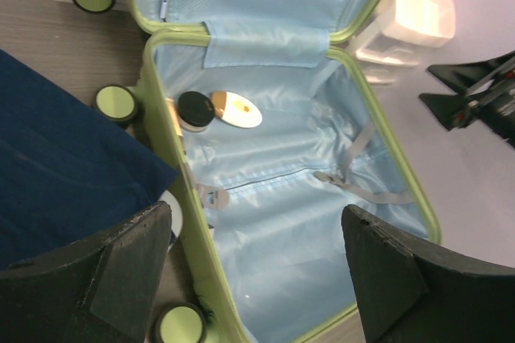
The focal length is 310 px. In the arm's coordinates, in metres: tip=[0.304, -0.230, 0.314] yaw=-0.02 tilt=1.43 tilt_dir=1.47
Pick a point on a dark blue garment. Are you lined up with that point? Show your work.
Dark blue garment: pixel (59, 176)
Going straight down, the gripper lands at: (136, 296)
Error right in the picture ≈ -0.104 m
Error up in the picture ≈ 0.077 m
Picture right, in the arm's axes = (cos(yaw), sin(yaw)) = (cos(-0.02), sin(-0.02)) = (1.000, -0.020)
Picture up, in the arm's axes = (-sin(yaw), cos(yaw)) = (0.020, 1.000)
Move = error right × picture right + error up × picture up = -0.104 × (1.000, -0.020) + 0.077 × (0.020, 1.000) = (-0.102, 0.079) m
Goal = tip + move = (0.304, -0.230) + (-0.102, 0.079) = (0.202, -0.151) m
Distance to move = √((-0.102)² + 0.079²) = 0.129 m
Lined up (within 0.02 m)? 0.129 ≥ 0.02, so no
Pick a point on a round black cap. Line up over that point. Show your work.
Round black cap: pixel (194, 105)
Going straight down, the gripper lands at: (136, 296)
Error right in the picture ≈ 0.026 m
Error up in the picture ≈ 0.279 m
Picture right, in the arm's axes = (cos(yaw), sin(yaw)) = (cos(-0.02), sin(-0.02)) = (1.000, -0.020)
Picture up, in the arm's axes = (-sin(yaw), cos(yaw)) = (0.020, 1.000)
Move = error right × picture right + error up × picture up = 0.026 × (1.000, -0.020) + 0.279 × (0.020, 1.000) = (0.032, 0.278) m
Goal = tip + move = (0.304, -0.230) + (0.032, 0.278) = (0.336, 0.048) m
Distance to move = √(0.032² + 0.278²) = 0.280 m
Already lined up (within 0.02 m)? 0.280 ≥ 0.02, so no
